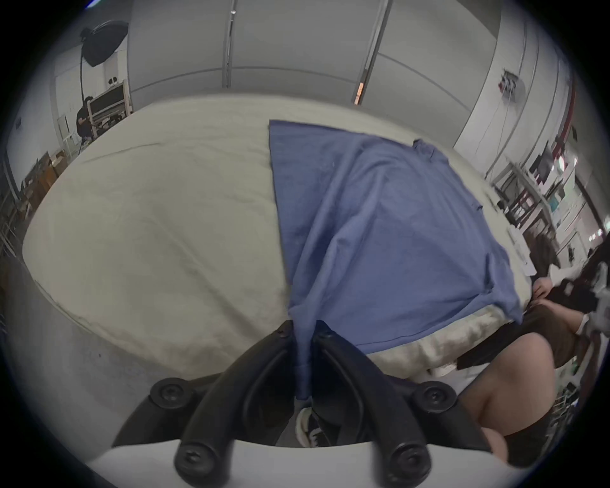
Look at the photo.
Give the depth of point (434, 166) relative to the camera.
=> about 42.6 cm
How far is point (311, 356) from me, looking through this camera?
=> about 9.1 cm
Give me the range from the camera to point (202, 151).
=> about 25.8 cm
Depth estimate for point (292, 294), please.
=> about 15.8 cm
Would point (317, 133) be farther from the viewpoint than point (195, 199)? Return a boolean.
=> true
Is point (406, 214) out past 20 cm from the camera? Return a boolean.
=> true
